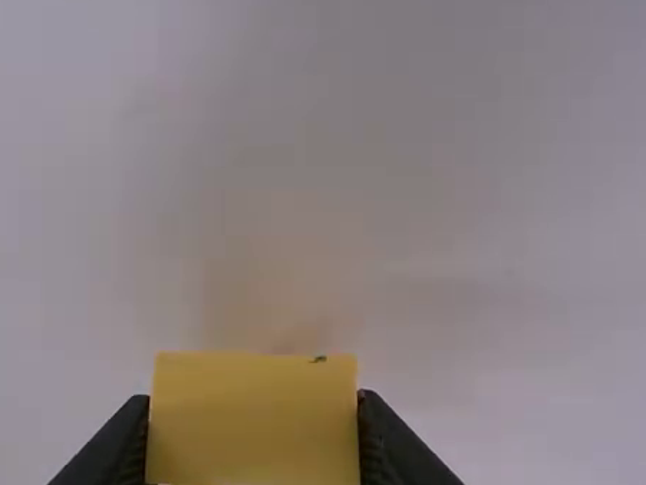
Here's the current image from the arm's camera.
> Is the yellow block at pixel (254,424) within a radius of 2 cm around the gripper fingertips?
Yep.
